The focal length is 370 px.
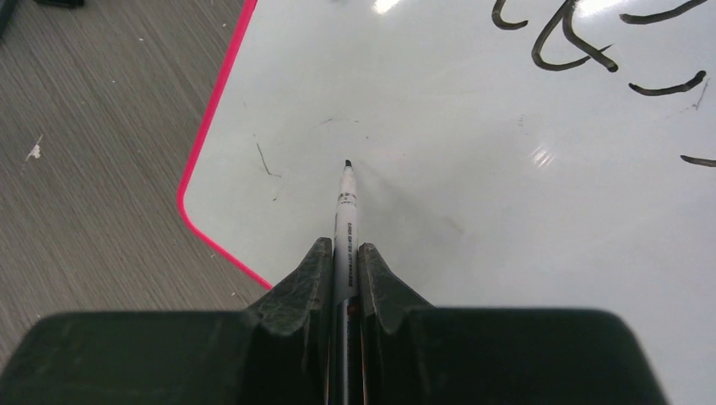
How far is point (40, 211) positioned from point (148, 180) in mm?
82

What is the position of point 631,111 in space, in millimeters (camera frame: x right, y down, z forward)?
(108, -37, 140)

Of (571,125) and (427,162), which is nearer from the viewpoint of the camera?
(571,125)

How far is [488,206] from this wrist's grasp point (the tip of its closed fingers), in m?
0.073

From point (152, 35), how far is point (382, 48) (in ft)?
0.868

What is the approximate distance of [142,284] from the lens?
28.2 centimetres

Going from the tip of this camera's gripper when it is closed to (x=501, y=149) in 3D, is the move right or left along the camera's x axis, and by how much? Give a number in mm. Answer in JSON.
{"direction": "right", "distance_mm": 68}

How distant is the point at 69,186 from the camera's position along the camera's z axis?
0.290m

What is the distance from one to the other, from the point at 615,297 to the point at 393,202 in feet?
0.377

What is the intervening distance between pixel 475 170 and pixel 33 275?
0.326 metres

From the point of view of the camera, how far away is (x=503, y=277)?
0.184 meters

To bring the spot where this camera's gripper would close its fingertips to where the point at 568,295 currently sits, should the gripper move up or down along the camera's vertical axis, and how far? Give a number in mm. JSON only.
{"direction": "down", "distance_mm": 25}

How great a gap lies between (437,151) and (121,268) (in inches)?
10.18

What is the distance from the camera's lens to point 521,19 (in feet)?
0.463

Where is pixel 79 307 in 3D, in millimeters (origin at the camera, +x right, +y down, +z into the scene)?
(-208, 76, 274)

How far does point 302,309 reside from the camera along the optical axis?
3.20 inches

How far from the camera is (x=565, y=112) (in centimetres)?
14.8

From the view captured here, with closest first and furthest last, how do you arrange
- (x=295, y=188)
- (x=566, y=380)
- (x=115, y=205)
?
(x=566, y=380), (x=295, y=188), (x=115, y=205)

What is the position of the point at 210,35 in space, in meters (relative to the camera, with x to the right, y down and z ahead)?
(-0.130, -0.156, 0.329)

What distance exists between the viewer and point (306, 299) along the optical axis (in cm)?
8.7

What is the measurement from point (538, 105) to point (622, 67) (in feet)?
0.100

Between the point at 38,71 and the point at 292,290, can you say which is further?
the point at 38,71

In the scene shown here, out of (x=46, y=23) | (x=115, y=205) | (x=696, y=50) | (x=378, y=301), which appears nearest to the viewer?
(x=378, y=301)

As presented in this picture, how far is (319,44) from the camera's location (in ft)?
0.561

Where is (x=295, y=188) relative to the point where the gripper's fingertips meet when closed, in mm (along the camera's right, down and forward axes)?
(-30, -29, 59)

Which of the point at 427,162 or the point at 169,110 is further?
the point at 169,110

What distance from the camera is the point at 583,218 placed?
161 millimetres
